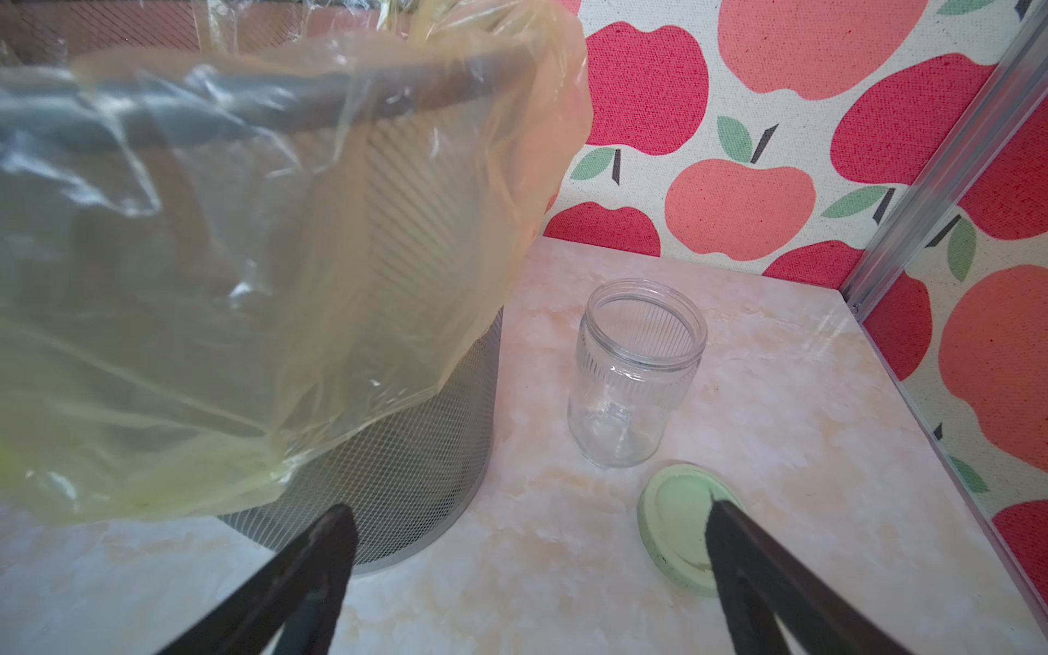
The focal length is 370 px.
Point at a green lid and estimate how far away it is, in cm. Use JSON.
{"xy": [678, 496], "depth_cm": 28.2}
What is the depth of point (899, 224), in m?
0.48
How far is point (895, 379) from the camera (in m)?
0.47
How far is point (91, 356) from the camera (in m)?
0.07
